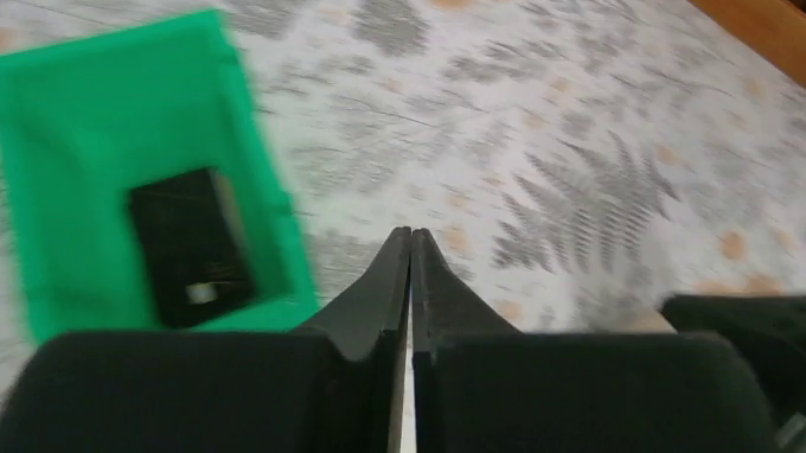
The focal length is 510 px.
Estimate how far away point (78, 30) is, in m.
0.343
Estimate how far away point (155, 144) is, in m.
0.323
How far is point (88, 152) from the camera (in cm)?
31.1
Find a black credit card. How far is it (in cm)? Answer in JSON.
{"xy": [185, 218], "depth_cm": 30.6}
